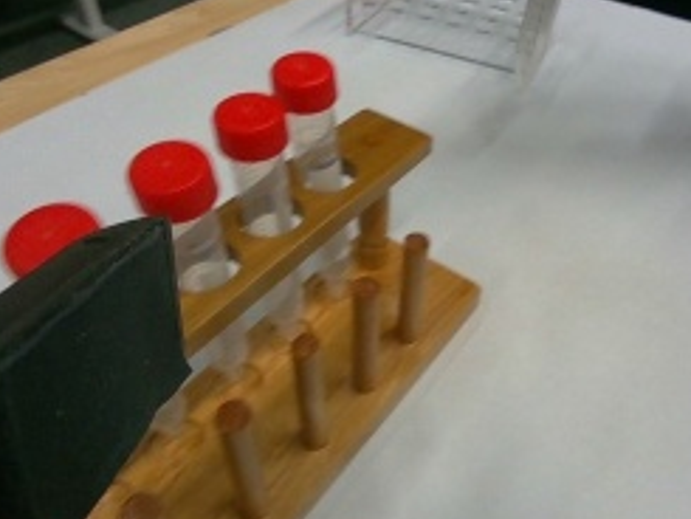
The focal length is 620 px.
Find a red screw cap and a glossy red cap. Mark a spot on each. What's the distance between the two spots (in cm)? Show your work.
Red screw cap: at (170, 173), depth ≈ 15.2 cm
Glossy red cap: at (57, 224), depth ≈ 13.8 cm
Offset across the image ≈ 2.4 cm
Depth offset = 15.2 − 13.8 = 1.4 cm
Total distance = √(offset across the image² + depth offset²) = √(2.4² + 1.4²) = 2.8 cm
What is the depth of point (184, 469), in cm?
21.4
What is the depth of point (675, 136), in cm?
41.6
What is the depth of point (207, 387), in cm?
23.7
